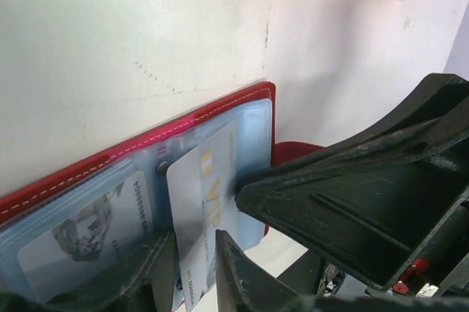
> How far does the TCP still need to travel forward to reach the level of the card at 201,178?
2.0 cm
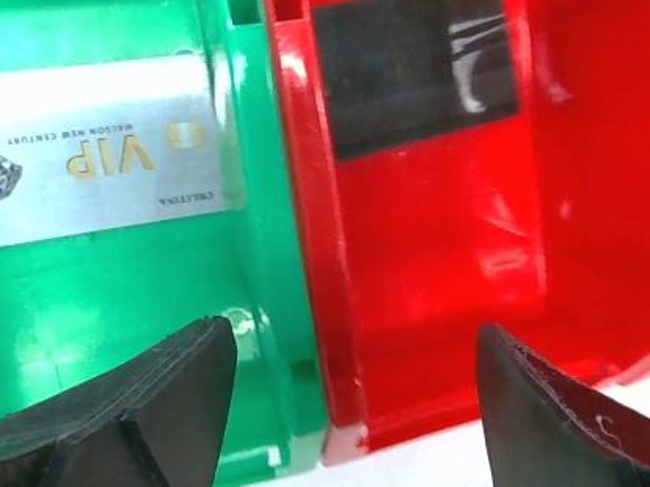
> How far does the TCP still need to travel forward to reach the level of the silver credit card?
7.4 cm
